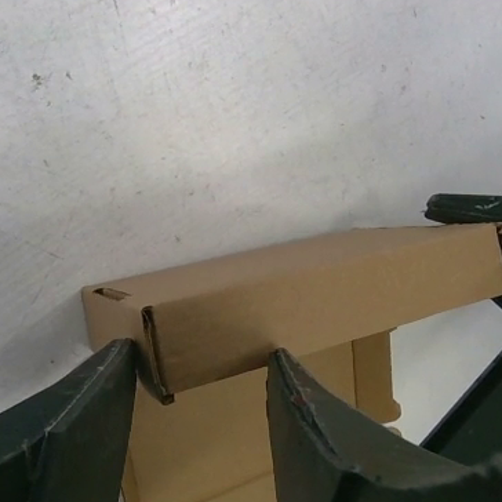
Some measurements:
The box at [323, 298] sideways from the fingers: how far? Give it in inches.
right: 1.4
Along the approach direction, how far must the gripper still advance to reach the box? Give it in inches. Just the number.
0.6
